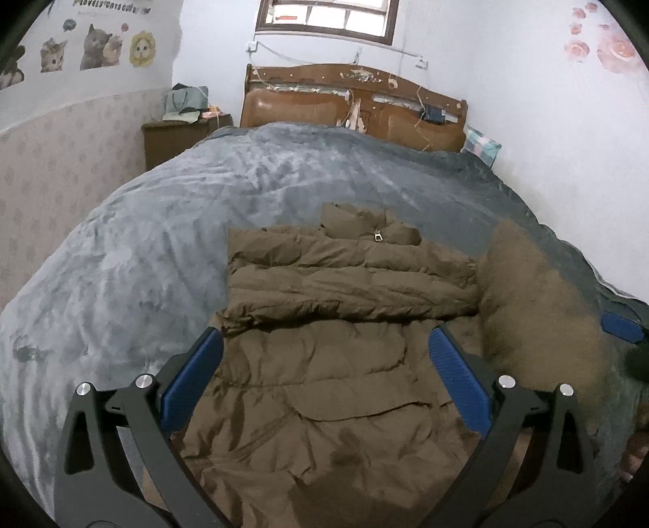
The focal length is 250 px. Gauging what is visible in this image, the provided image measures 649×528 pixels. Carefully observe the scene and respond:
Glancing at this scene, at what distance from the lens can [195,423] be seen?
0.17 meters

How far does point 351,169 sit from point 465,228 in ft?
1.53

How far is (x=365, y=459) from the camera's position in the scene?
166 millimetres

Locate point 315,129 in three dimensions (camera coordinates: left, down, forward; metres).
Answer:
(0.045, -0.753, 1.275)

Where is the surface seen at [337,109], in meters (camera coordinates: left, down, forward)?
(-0.093, -1.059, 1.499)

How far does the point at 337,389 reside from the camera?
0.23 m

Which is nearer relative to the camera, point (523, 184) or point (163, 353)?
point (163, 353)

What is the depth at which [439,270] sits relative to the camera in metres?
0.38

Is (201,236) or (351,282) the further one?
(201,236)

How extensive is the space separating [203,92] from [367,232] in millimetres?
1929

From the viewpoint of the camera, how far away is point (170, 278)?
12.94 inches

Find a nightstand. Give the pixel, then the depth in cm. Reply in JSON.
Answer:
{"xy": [175, 142], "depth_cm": 139.1}

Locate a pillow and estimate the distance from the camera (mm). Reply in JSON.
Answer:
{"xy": [482, 146], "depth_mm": 1337}

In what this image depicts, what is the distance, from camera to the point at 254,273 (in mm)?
323

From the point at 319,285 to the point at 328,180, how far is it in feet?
1.72

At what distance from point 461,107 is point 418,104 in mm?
405

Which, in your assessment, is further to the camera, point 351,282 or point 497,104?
point 497,104

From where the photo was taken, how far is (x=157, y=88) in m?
1.27

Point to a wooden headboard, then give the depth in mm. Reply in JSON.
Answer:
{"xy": [353, 110], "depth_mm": 1511}

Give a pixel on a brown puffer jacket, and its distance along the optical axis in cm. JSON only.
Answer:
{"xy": [325, 385], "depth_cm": 23.6}

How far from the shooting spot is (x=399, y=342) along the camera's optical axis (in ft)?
0.94
